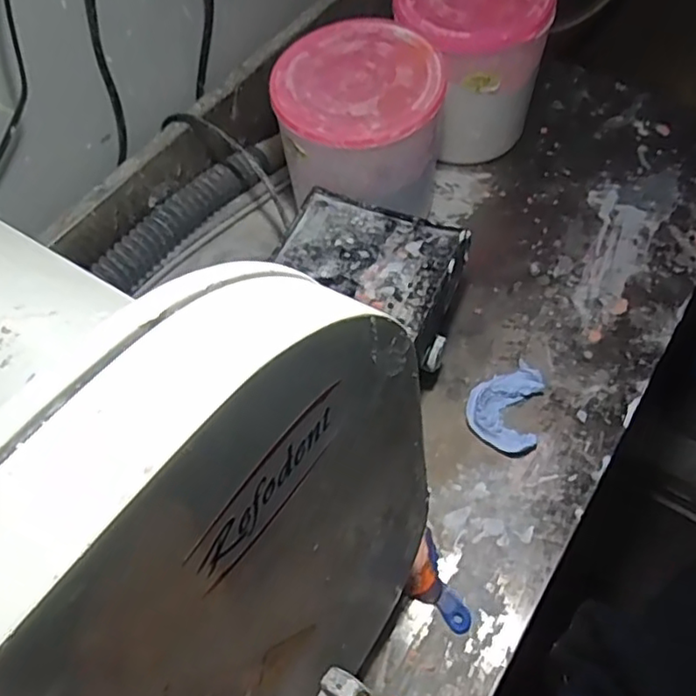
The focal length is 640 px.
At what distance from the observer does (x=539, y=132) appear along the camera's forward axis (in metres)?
0.756

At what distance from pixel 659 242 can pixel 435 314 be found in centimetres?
28.9

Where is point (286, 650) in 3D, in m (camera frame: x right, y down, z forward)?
(-0.028, 0.137, 0.288)

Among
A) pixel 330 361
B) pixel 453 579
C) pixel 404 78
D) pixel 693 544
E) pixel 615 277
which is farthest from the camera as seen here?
pixel 693 544

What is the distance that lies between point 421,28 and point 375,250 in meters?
0.230

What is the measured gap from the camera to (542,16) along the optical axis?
1.995ft

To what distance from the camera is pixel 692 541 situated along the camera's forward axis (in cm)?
131.8

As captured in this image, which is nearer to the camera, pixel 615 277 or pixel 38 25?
pixel 38 25

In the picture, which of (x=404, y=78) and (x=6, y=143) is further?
(x=404, y=78)

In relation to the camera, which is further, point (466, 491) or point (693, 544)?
point (693, 544)

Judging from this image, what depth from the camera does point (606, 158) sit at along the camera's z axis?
72.4cm

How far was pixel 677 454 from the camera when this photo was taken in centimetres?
137.2

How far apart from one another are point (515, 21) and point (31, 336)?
55.6cm

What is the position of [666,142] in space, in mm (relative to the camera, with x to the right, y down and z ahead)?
(368, -237, 723)

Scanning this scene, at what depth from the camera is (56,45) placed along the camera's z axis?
544 millimetres

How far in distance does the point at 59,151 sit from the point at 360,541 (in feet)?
1.523

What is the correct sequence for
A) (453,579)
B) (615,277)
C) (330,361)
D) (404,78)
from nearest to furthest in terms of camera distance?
1. (330,361)
2. (453,579)
3. (404,78)
4. (615,277)

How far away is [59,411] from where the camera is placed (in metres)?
0.169

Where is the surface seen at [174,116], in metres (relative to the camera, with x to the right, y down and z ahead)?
(-0.173, -0.232, 0.651)

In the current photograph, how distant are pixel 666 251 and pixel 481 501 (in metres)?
0.338

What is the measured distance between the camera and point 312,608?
0.956ft

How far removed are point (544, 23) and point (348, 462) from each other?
543 millimetres

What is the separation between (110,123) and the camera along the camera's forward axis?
613 millimetres
